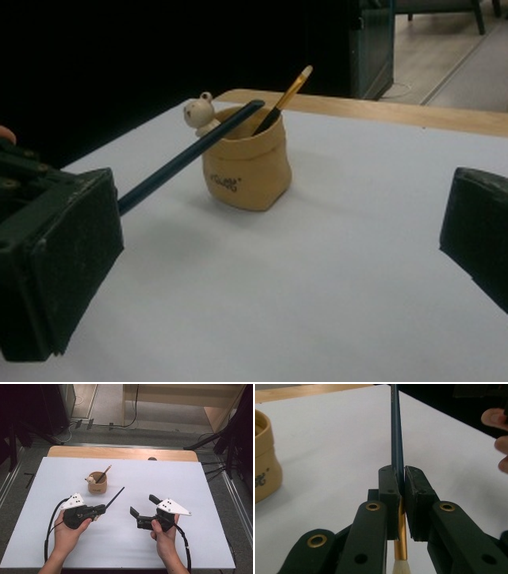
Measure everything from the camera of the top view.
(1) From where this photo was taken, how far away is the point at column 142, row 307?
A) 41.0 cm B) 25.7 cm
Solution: B) 25.7 cm
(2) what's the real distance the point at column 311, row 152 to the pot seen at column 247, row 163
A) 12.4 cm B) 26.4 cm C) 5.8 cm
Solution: A) 12.4 cm
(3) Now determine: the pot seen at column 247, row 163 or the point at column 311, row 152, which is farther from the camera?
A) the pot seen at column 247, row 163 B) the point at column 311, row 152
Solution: B) the point at column 311, row 152
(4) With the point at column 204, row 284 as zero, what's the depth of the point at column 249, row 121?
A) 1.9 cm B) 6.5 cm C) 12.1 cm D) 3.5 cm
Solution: B) 6.5 cm
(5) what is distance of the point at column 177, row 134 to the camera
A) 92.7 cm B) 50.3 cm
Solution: B) 50.3 cm
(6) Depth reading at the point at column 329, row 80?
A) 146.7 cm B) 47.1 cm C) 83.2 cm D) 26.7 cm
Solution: A) 146.7 cm
